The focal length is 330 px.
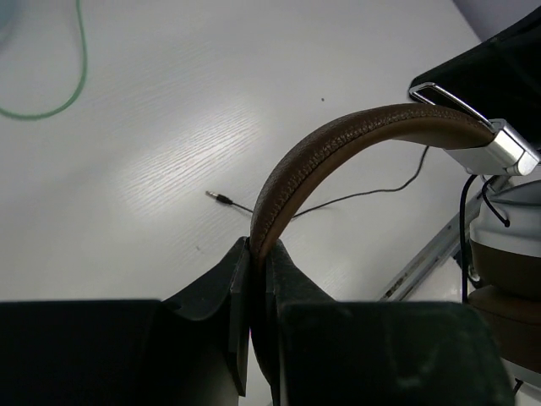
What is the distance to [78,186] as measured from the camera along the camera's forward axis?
0.353 metres

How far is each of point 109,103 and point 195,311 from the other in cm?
38.7

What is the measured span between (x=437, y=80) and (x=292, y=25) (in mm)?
351

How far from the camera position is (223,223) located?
397 millimetres

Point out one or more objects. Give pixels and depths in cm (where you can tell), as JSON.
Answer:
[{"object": "headband", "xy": [338, 144], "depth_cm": 11.9}, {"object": "silver ear cup", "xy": [506, 228], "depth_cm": 15.8}, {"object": "cable", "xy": [338, 200]}]

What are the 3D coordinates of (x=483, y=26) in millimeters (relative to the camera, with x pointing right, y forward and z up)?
(410, 636, 352)

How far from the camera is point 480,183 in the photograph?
55.7cm

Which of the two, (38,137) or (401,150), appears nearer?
(38,137)

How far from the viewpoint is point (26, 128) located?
1.142 feet

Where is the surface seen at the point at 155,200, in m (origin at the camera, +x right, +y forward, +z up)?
(-0.135, 0.377, 0.009)

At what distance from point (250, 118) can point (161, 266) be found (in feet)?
0.716

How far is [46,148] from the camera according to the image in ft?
1.150

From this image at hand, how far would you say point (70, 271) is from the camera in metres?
0.334

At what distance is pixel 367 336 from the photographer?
0.032m

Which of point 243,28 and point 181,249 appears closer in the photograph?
point 181,249

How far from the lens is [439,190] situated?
52.5 cm

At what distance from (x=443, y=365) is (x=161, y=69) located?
454mm

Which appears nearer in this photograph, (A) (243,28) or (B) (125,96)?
(B) (125,96)
